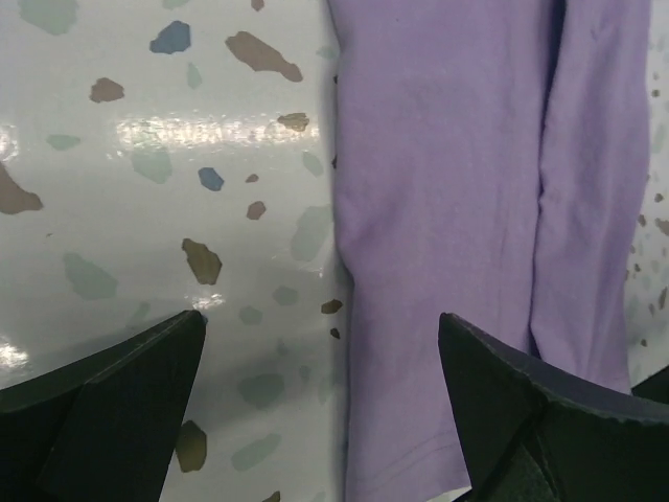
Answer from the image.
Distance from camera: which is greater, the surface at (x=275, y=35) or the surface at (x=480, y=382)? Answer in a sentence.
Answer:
Between the surface at (x=275, y=35) and the surface at (x=480, y=382), the more distant from the lens is the surface at (x=275, y=35).
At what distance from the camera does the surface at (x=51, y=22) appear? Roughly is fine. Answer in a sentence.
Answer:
Looking through the camera, the surface at (x=51, y=22) is about 5 inches away.
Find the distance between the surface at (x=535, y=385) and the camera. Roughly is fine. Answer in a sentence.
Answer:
The z-distance from the camera to the surface at (x=535, y=385) is 3 inches.
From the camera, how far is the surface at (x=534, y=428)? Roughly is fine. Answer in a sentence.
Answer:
The picture puts the surface at (x=534, y=428) at a depth of 3 inches.
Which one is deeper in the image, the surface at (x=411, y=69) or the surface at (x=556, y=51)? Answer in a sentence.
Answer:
Of the pair the surface at (x=556, y=51) and the surface at (x=411, y=69), the one farther out is the surface at (x=556, y=51).
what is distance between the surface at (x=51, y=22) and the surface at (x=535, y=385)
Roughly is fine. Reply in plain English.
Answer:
Straight-line distance, the surface at (x=51, y=22) to the surface at (x=535, y=385): 7 inches.
